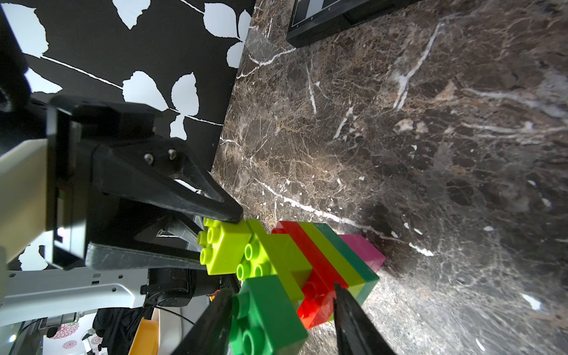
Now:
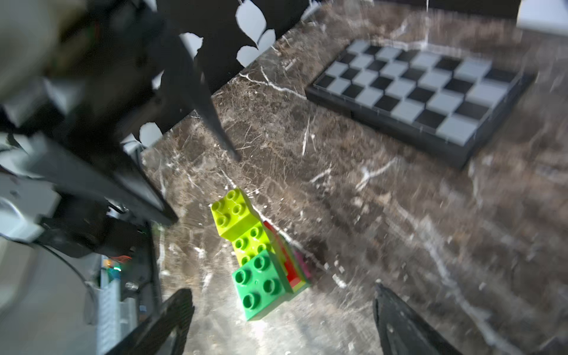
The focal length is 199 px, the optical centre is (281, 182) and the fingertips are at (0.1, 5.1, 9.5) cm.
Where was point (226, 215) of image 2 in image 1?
[209, 245]
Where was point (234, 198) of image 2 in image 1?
[210, 224]
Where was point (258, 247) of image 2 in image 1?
[256, 271]
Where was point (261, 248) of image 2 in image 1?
[259, 272]
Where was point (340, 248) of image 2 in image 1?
[404, 203]
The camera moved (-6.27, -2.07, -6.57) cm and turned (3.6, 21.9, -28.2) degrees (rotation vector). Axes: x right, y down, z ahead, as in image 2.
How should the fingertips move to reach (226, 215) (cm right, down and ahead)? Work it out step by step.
Same point in image 1: (209, 245)
Lens distortion: small
Without the rotation = (209, 245) rotated by (-3.6, -21.9, 28.2) degrees = (68, 202)
Parallax in x = 68 − 226 = -158 px
Pixels from centre = 68 − 281 = -213 px
Depth = (focal length × move right − pixels from centre × move ahead) / parallax = (199 × (-6.27) − (-213) × (-6.57)) / (-158) = (-1247.73 − 1399.41) / (-158) = -2647.14 / (-158) = 16.8 cm
Right of the camera ≈ -4.6 cm
Down from the camera ≈ 2.6 cm
Offset = (right, down, depth) − fingertips = (-4.6, 2.6, 16.8) − (0.1, 5.1, 9.5) = (-4.7, -2.5, 7.3) cm
If I closed now, would that point be between the fingertips? no
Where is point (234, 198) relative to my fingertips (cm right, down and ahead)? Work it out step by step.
Same point in image 1: (210, 224)
Lens distortion: small
Without the rotation = (210, 224) rotated by (-3.6, -21.9, 28.2) degrees = (86, 178)
Parallax in x = 86 − 234 = -148 px
Pixels from centre = 86 − 281 = -195 px
Depth = (focal length × move right − pixels from centre × move ahead) / parallax = (199 × (-6.27) − (-195) × (-6.57)) / (-148) = (-1247.73 − 1281.15) / (-148) = -2528.88 / (-148) = 17.1 cm
Right of the camera = (x − centre x) × depth / focal length = (234 − 281) × 17.1 / 199 = -4.0 cm
Down from the camera = (y − centre y) × depth / focal length = (198 − 182) × 17.1 / 199 = 1.4 cm
Offset = (right, down, depth) − fingertips = (-4.0, 1.4, 17.1) − (0.1, 5.1, 9.5) = (-4.1, -3.7, 7.6) cm
If I closed now, would that point be between the fingertips? no
